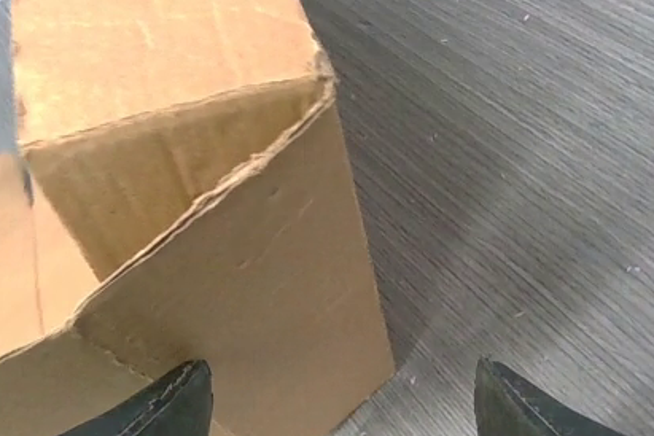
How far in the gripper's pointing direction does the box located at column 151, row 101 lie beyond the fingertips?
21 millimetres.
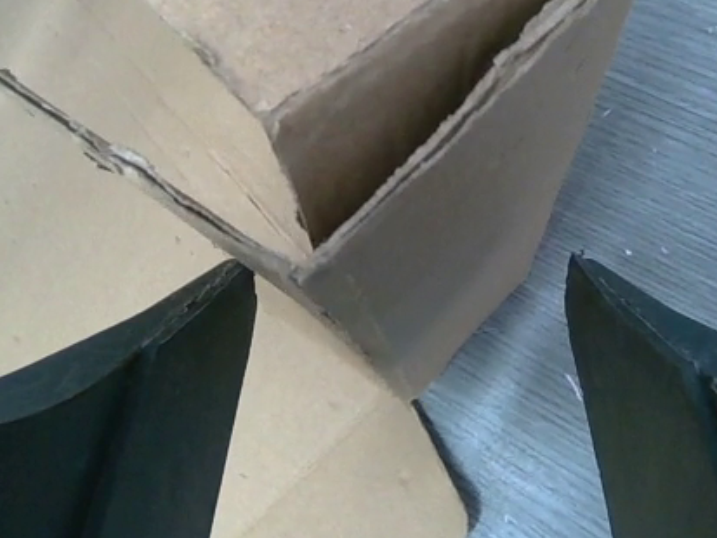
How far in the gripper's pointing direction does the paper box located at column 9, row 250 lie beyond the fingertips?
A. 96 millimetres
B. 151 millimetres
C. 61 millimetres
A
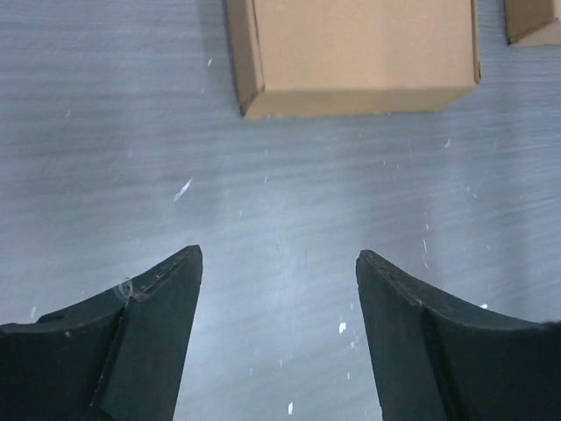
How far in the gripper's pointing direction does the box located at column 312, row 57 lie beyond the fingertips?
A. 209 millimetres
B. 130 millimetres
A
